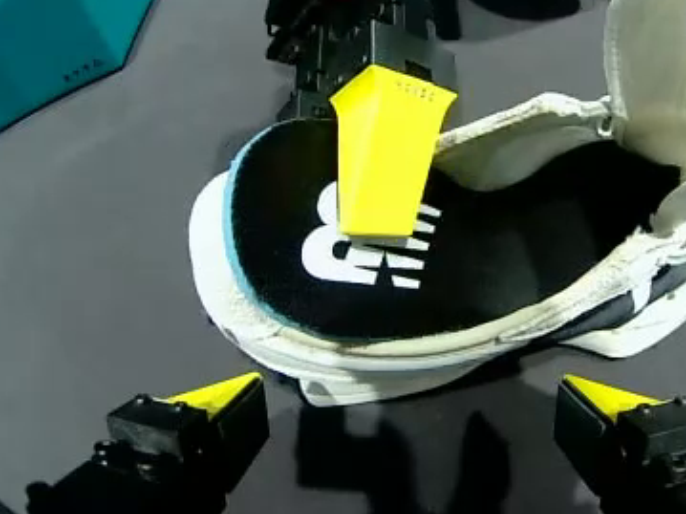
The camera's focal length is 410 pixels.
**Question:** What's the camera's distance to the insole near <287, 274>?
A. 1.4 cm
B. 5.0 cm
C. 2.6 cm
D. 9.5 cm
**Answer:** D.

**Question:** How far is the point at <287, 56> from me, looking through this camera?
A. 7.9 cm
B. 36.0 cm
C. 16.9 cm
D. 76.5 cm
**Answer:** C.

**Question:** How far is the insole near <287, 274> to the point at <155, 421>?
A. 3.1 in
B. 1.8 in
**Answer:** B.

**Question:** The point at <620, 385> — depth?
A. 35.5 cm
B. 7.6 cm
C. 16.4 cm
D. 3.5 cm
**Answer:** C.

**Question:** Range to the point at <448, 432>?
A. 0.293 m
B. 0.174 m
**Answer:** B.

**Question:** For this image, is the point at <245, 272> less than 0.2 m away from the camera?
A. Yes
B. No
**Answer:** A.

